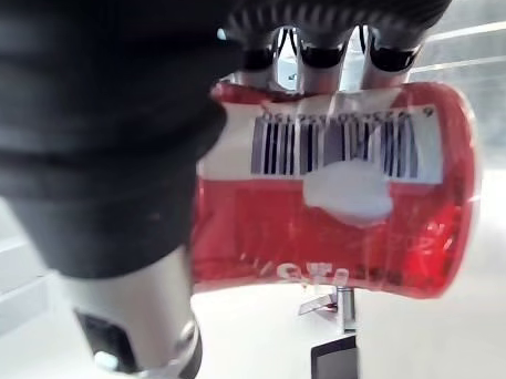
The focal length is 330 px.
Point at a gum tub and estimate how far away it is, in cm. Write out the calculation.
Position in the image: (343, 202)
Edge pixels: (332, 284), (339, 94)
Apparent size = √((339 - 332)² + (284 - 94)²) = 190 px
True size ≈ 5.9 cm
Distance from the camera = focal length · true size / apparent size = 330 · 5.9 / 190 = 10.2 cm
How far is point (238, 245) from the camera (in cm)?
10.0
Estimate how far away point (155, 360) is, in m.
0.076
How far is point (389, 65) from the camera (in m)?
0.119
